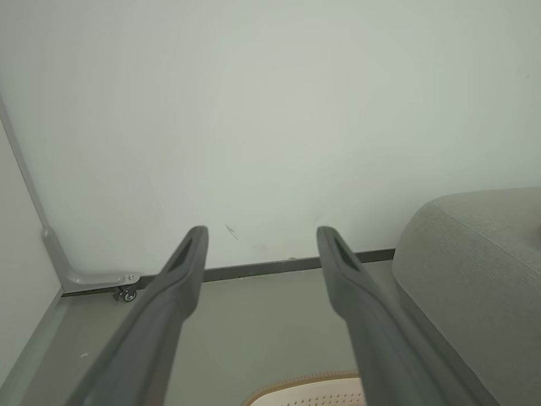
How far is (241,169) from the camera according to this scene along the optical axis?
0.761 meters

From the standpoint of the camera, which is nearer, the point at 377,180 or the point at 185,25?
the point at 185,25

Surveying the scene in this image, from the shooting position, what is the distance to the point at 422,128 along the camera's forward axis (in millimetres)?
796

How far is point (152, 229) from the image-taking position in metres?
0.792

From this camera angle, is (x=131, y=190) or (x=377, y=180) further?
(x=377, y=180)

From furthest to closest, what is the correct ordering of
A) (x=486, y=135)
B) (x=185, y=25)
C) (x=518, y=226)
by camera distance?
1. (x=486, y=135)
2. (x=185, y=25)
3. (x=518, y=226)

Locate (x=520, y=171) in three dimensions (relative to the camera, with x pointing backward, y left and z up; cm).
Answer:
(-93.3, -86.1, 10.9)

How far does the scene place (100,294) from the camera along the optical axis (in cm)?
83.0

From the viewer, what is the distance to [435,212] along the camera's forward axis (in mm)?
627

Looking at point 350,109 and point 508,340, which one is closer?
point 508,340

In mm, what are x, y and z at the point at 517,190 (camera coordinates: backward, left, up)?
(-638, -579, 28)

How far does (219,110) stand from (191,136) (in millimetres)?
98

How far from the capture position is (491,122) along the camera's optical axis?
824mm

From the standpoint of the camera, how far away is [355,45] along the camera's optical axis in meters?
0.665

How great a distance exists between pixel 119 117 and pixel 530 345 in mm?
892

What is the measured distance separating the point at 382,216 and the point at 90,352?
906 millimetres

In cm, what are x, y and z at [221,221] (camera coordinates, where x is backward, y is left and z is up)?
(-82.1, 14.6, -5.4)

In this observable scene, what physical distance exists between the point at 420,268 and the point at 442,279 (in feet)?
0.222

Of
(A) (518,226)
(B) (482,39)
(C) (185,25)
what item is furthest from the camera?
(B) (482,39)

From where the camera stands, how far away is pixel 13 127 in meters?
0.615

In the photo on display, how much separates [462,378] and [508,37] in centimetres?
86.2

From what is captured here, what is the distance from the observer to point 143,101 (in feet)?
2.119

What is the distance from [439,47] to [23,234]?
1128 mm
